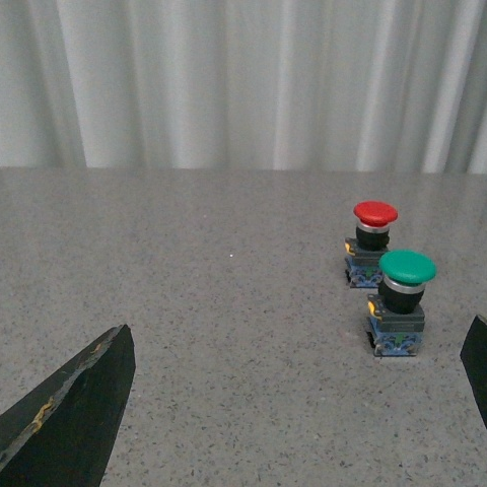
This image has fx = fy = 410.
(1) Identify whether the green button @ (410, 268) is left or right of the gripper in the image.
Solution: Right
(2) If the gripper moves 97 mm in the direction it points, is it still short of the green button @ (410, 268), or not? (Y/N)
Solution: Y
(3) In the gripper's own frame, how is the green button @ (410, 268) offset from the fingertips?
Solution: 97 mm to the right; 80 mm down; 155 mm forward
